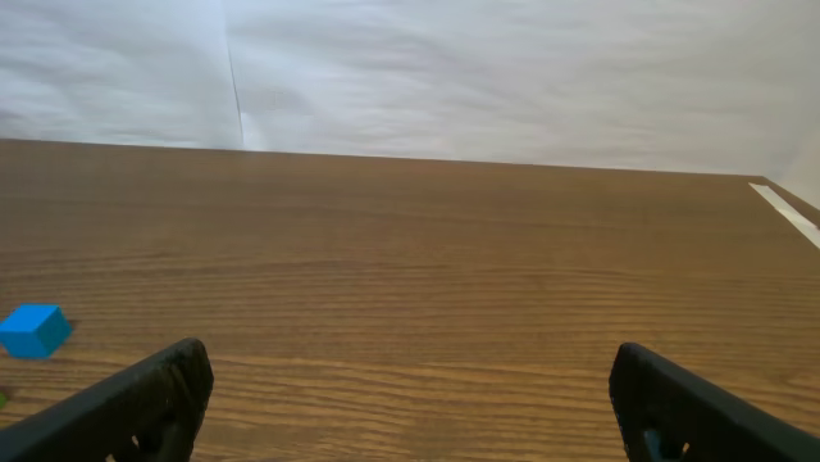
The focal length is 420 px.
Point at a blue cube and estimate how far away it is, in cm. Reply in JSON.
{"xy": [31, 330], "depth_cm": 28.8}
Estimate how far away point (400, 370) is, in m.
0.309
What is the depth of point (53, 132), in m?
0.623
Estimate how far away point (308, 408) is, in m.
0.278
